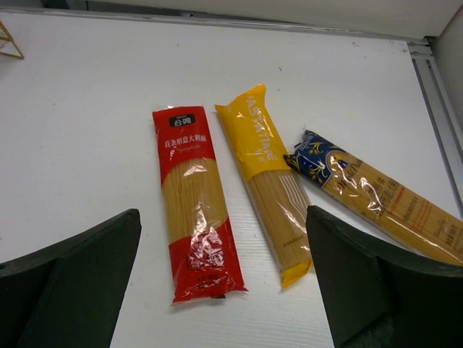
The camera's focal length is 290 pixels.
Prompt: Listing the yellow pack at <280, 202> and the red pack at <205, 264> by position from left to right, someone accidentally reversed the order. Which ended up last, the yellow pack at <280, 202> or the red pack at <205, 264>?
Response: the red pack

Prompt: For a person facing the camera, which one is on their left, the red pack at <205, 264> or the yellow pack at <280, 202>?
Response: the yellow pack

